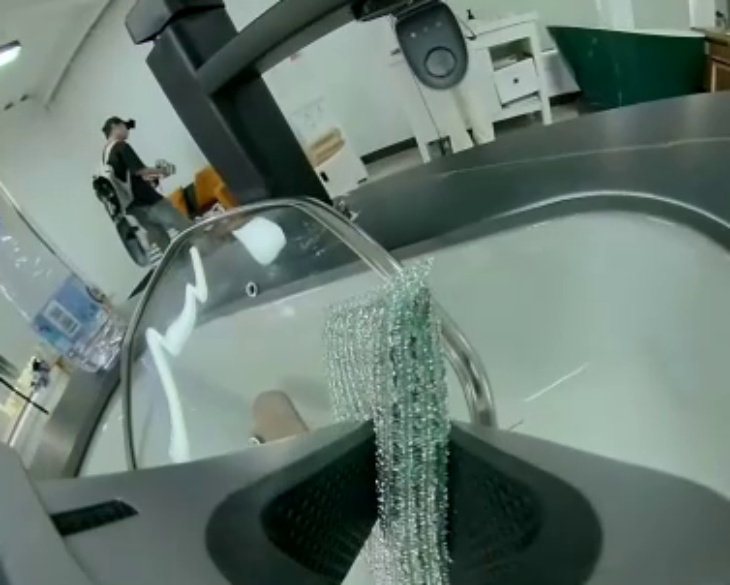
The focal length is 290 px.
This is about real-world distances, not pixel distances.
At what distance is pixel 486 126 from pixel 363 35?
120.8 cm

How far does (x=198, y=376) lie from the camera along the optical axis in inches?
9.77

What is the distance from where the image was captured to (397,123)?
2.180 meters

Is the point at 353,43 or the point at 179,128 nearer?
the point at 353,43

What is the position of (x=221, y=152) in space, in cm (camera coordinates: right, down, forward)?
(-8.6, -8.0, 15.6)

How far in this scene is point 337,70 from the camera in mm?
1950

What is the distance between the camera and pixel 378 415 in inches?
3.75

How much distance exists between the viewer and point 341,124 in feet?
7.391

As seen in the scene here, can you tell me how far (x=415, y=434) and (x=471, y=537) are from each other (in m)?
0.040

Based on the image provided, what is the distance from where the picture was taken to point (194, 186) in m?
2.755

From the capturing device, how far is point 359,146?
7.778 ft

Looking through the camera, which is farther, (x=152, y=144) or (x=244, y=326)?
(x=152, y=144)

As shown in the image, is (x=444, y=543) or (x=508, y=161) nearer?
(x=444, y=543)

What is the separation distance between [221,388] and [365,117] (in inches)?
97.25

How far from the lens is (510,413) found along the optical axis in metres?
0.175

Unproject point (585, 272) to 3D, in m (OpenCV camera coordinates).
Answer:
(0.112, -0.010, 0.123)

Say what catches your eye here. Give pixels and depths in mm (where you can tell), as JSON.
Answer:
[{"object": "silvery-green mesh scrubbing cloth", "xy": [392, 357]}, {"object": "lid", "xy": [217, 326], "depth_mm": 217}]

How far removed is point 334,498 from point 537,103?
87.92 inches
